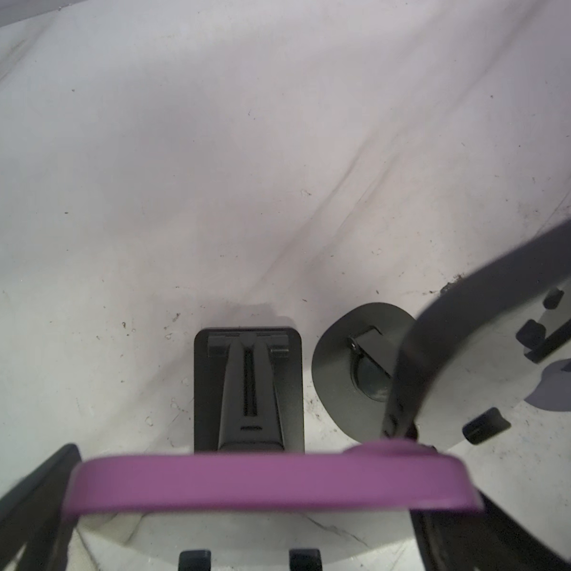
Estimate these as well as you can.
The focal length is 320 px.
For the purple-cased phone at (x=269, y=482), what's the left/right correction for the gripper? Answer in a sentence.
For the fingers to line up with the purple-cased phone at (x=269, y=482), the hand should shift 0.3 cm to the right.

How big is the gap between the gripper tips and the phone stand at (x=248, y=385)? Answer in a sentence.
Measured at the fingertips, my distance to the phone stand at (x=248, y=385) is 6.1 cm.

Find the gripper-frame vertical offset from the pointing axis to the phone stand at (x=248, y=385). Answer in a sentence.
The up/down move of the end effector in its own frame that lines it up with the phone stand at (x=248, y=385) is 2.5 cm down.

